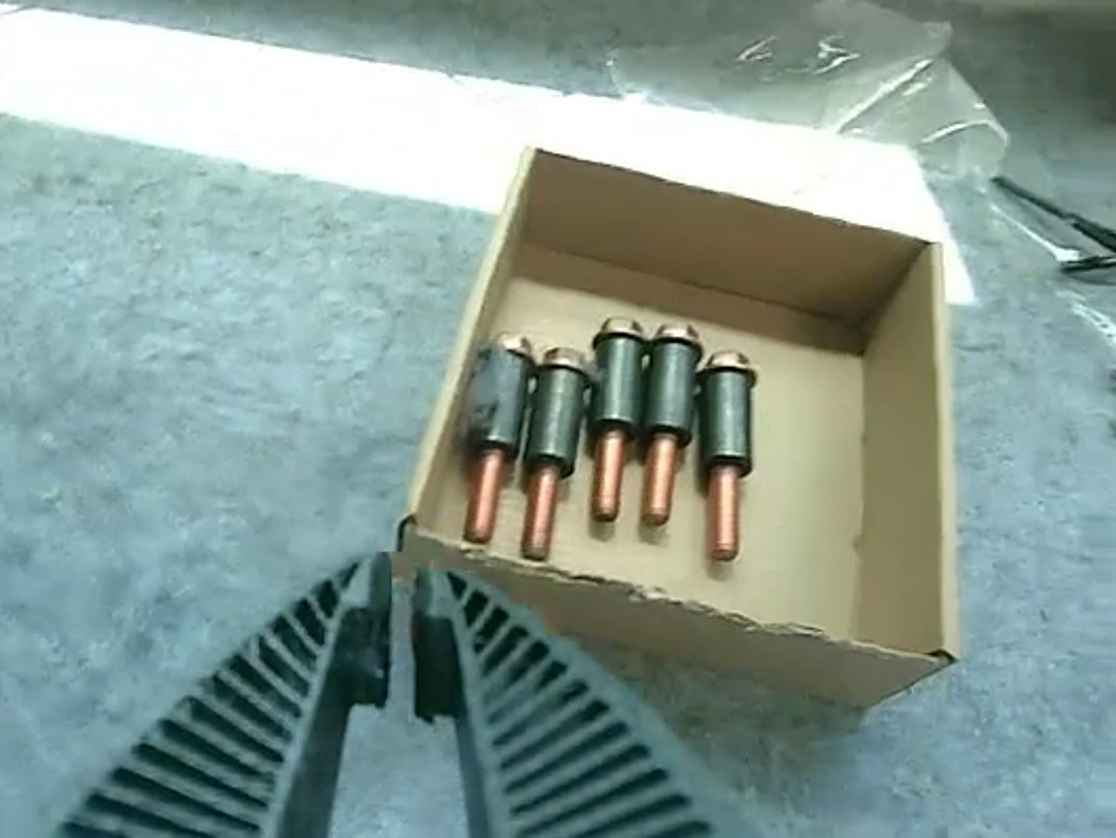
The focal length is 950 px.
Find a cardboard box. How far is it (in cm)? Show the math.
Position in the image: (832, 605)
Endpoints: (663, 656), (775, 207)
Span in the image = √((775 − 663)² + (656 − 207)²) = 463 px
Real span ≈ 15.8 cm
Distance from the camera = focal length × real span / span in the image = 950 × 15.8 / 463 = 32.4 cm
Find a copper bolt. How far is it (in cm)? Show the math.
Position in the image: (725, 479)
Endpoints: (724, 466), (724, 561)
Span in the image = 561 − 466 = 95 px
Real span ≈ 3.1 cm
Distance from the camera = focal length × real span / span in the image = 950 × 3.1 / 95 = 31.0 cm
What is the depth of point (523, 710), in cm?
9.8
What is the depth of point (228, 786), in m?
0.086
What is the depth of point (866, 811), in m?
0.272
